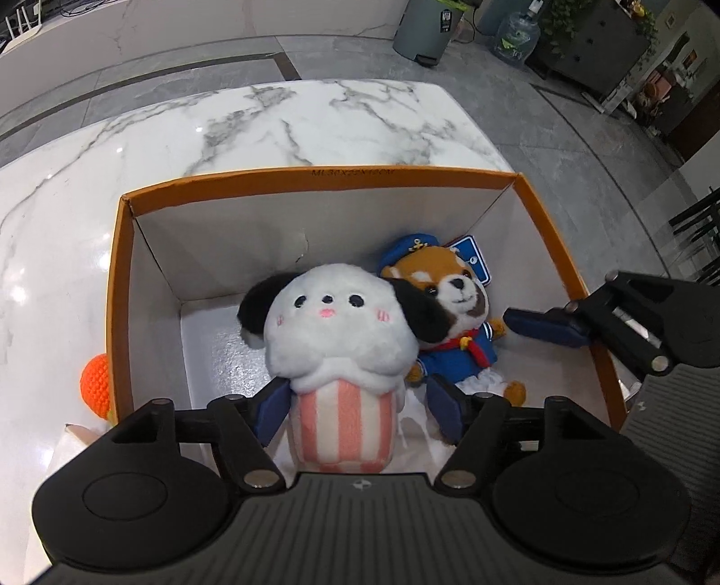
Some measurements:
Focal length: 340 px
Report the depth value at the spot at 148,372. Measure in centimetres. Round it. 12 cm.
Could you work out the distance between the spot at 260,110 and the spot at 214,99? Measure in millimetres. 57 mm.
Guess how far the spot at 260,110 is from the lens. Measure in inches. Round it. 12 in.
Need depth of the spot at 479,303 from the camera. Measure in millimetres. 179 mm.
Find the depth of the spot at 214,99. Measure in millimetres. 287 mm.
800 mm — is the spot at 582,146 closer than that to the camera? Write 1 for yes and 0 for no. 0
